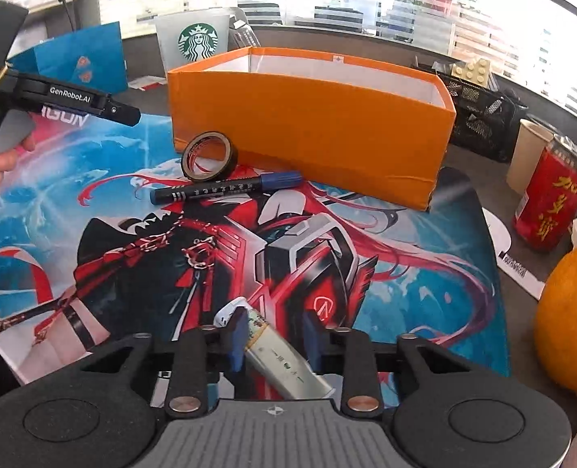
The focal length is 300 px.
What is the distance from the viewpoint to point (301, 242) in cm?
23.5

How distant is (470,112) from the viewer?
15.32 inches

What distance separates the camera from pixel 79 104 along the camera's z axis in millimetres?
181

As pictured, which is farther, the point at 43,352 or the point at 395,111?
the point at 395,111

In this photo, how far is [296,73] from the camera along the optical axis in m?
0.408

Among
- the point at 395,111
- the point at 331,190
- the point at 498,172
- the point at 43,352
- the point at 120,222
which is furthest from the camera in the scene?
the point at 498,172

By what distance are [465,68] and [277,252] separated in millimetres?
483

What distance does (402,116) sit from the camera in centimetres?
22.1

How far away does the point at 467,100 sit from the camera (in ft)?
1.252

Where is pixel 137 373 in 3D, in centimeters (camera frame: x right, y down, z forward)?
(-3.7, 3.5, 6.3)

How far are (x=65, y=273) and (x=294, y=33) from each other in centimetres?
57.2

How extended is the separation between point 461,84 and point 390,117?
281 mm

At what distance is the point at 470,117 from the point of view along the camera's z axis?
0.392 metres

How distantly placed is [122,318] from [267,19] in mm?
1730

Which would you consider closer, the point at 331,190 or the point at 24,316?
the point at 24,316

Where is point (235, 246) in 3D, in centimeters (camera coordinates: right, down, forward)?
(-4.0, 1.0, 22.9)

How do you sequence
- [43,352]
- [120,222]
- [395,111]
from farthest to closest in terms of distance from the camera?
[120,222] > [395,111] > [43,352]

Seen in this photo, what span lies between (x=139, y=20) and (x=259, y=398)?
1.080 meters

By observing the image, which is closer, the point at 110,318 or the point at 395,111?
the point at 110,318

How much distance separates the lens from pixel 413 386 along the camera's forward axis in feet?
0.204

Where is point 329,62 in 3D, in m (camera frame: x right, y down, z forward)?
(0.061, -0.247, 0.382)

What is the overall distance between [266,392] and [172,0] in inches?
49.57

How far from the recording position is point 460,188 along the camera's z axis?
31.4cm
